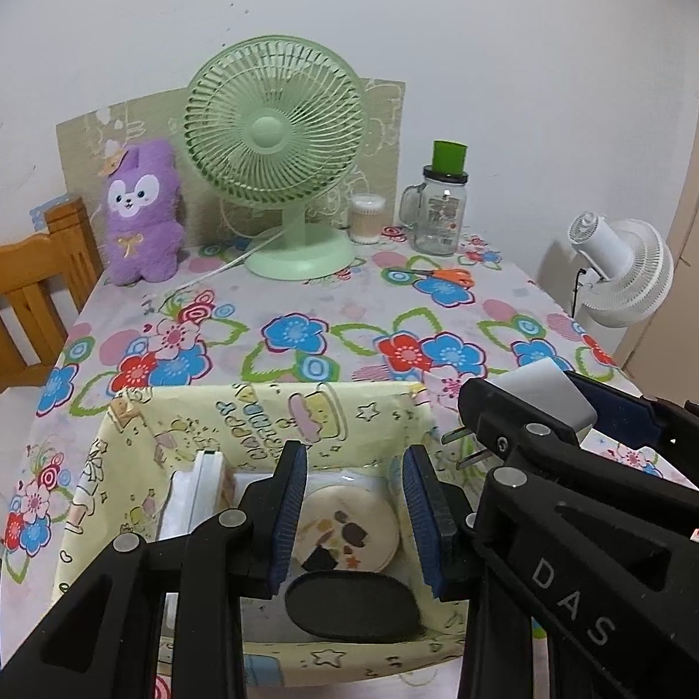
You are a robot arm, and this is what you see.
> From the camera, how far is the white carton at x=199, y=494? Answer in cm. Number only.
19.8
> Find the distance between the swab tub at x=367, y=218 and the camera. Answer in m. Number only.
0.561
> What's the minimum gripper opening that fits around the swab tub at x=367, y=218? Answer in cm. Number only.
6.7
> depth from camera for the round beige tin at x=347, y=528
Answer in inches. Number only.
8.7
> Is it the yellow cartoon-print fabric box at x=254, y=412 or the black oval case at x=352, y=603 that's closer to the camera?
black oval case
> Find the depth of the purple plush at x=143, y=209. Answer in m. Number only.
0.422
